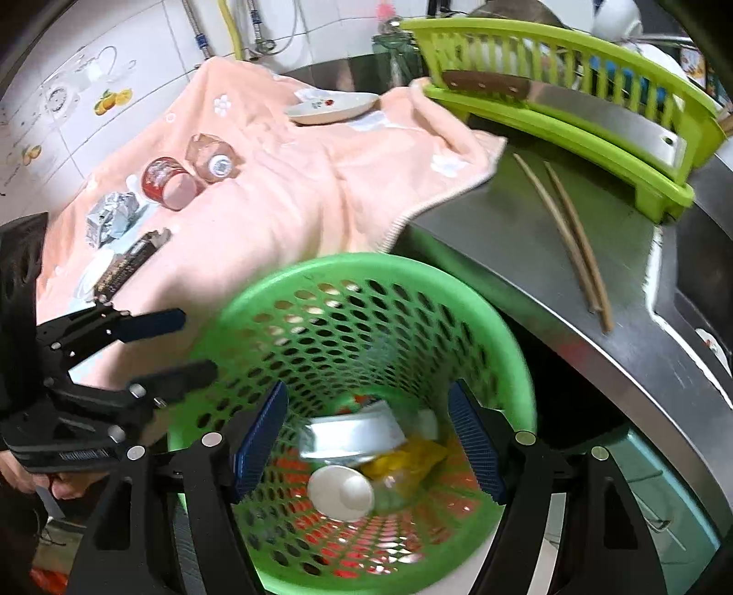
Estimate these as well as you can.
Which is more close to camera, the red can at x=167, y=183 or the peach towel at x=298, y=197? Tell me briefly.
Going with the peach towel.
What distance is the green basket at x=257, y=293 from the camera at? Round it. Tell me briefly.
10 inches.
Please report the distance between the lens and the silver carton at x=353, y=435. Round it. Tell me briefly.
Close to 13 inches.
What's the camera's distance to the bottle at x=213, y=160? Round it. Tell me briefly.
I'd say 12 inches.
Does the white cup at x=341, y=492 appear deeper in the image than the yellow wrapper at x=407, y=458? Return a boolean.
false
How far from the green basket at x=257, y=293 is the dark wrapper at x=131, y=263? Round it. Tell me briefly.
approx 7 inches
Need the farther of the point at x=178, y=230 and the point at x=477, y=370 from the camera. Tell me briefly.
The point at x=178, y=230 lies farther out.
